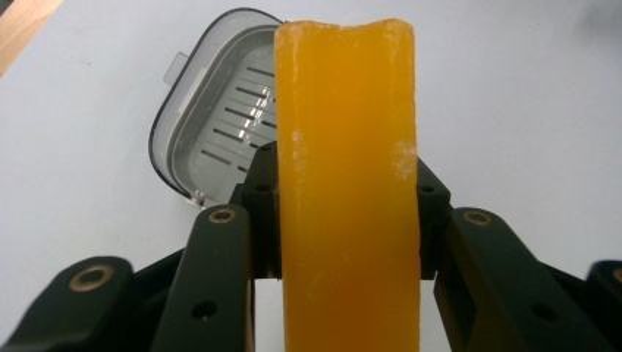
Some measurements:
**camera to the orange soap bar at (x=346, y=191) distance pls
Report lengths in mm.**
77 millimetres

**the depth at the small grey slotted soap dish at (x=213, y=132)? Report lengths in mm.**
202 millimetres

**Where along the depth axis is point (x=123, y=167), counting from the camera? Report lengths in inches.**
9.5 inches

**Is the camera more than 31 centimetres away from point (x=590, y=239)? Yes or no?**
no

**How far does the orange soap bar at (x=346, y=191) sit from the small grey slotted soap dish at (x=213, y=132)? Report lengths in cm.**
14.7 centimetres

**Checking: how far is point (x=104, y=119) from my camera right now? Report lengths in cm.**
24.6 centimetres

